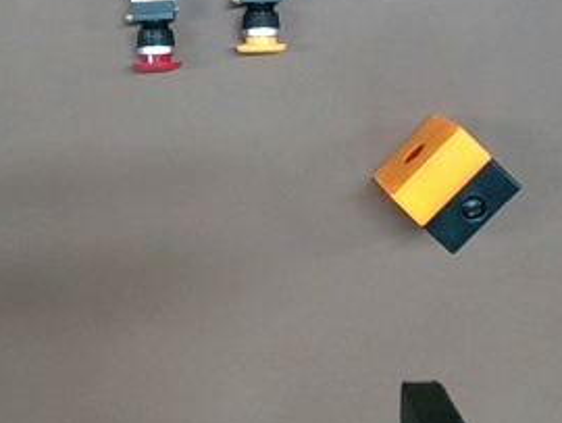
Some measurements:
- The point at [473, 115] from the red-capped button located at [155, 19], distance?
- Approx. 26.7 cm
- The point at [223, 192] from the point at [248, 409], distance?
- Approx. 19.0 cm
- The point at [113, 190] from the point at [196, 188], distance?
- Approx. 6.8 cm
